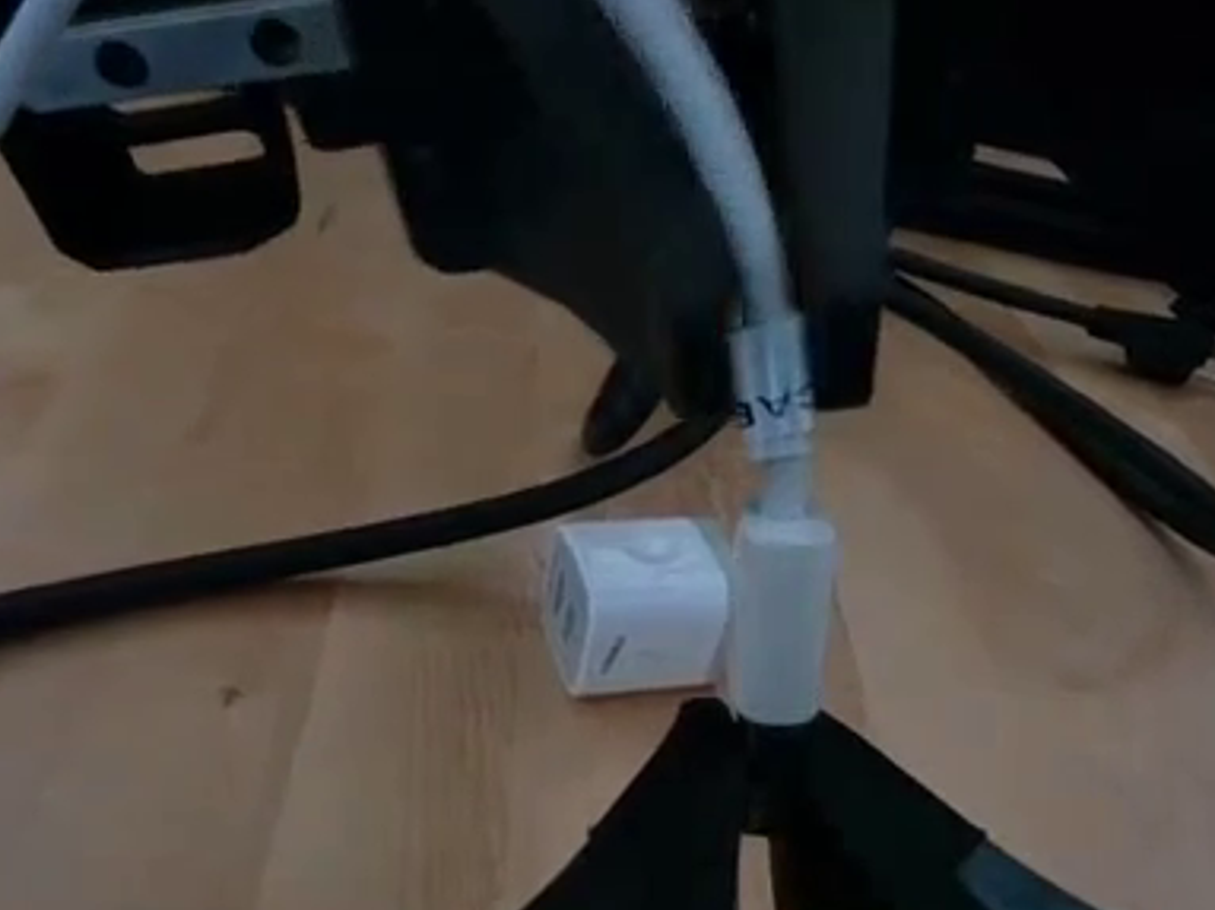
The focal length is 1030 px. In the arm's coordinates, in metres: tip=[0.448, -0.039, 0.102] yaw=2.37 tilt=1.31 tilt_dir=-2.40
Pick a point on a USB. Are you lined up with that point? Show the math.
USB: pixel (775, 607)
Going straight down, the gripper lands at: (744, 748)
Offset right in the image ≈ -0.004 m
Offset up in the image ≈ -0.005 m (measured in the arm's xy plane; from this camera angle, the point appears above the landing spot)
Image right, in the arm's axes = (cos(yaw), sin(yaw)) = (cos(2.37), sin(2.37)) = (-0.717, 0.697)
Image up, in the arm's axes = (-sin(yaw), cos(yaw)) = (-0.697, -0.717)
Move = offset right × image right + offset up × image up = -0.004 × (-0.717, 0.697) + (-0.005) × (-0.697, -0.717) = (0.006, 0.001) m
Target = tip + move = (0.448, -0.039) + (0.006, 0.001) = (0.454, -0.038) m
Length of the move = √(0.006² + 0.001²) = 0.006 m
Lined up (within 0.02 m)? 0.006 < 0.02, so yes
